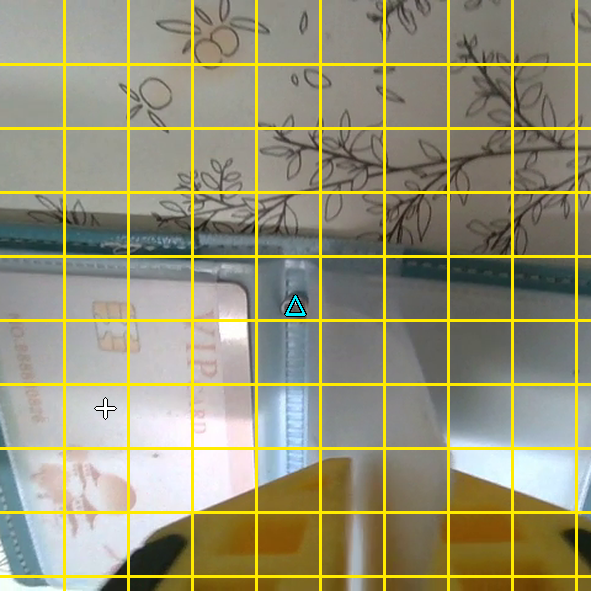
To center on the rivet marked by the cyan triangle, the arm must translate left.
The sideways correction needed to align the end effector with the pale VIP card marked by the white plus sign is six centimetres left.
